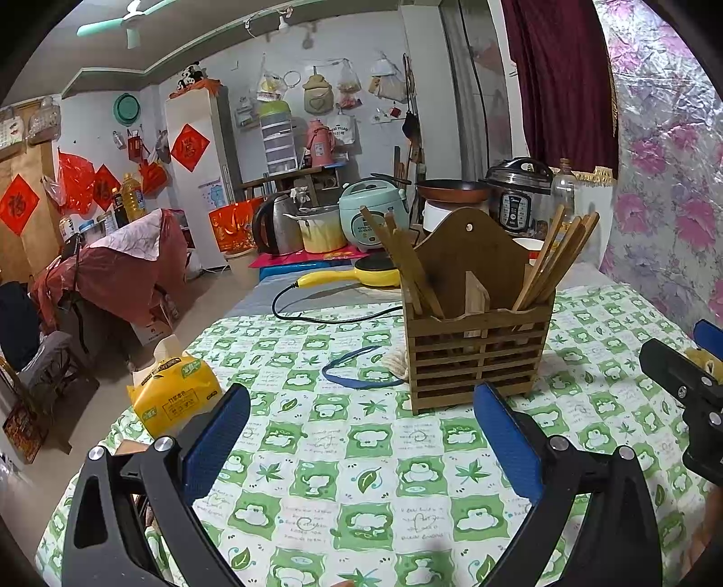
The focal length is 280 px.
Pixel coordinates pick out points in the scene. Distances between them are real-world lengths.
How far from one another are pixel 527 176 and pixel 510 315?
0.77m

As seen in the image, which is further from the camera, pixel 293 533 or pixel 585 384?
pixel 585 384

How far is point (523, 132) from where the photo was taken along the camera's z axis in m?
0.88

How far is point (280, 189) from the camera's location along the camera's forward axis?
191.1 cm

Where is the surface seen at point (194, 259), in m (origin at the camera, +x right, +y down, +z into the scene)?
(-1.635, -0.462, 2.309)

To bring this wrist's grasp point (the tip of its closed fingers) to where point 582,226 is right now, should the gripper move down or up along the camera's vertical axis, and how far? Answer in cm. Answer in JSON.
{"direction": "up", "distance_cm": 9.9}

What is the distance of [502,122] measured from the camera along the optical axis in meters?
1.74

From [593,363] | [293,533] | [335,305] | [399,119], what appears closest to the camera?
[293,533]

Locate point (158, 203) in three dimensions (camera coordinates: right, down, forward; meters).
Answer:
(-2.163, -1.102, 2.199)

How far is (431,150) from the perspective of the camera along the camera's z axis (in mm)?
1901

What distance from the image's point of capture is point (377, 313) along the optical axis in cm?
48.8

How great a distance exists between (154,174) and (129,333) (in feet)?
5.45

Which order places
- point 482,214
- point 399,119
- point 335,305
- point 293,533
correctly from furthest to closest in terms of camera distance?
point 399,119 > point 335,305 > point 482,214 > point 293,533

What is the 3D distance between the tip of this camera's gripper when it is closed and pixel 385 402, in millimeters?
187

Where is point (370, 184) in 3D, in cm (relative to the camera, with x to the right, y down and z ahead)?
(2.5, -40.1, 84.8)

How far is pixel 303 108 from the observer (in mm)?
1864

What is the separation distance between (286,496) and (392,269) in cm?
49.6

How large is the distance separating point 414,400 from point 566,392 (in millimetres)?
188

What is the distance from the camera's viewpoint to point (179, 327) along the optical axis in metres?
1.56

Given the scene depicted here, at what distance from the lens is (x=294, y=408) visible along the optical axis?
0.996 feet

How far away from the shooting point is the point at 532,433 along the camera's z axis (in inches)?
2.74

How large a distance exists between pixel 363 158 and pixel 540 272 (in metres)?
2.29

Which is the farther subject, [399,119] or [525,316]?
[399,119]

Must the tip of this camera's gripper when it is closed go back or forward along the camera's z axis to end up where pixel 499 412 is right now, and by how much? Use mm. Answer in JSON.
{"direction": "back", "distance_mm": 43}

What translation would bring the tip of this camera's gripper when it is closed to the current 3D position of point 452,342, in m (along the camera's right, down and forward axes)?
(0.080, -0.003, 0.109)

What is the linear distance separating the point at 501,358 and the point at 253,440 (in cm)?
27.4

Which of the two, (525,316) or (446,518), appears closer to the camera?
(446,518)
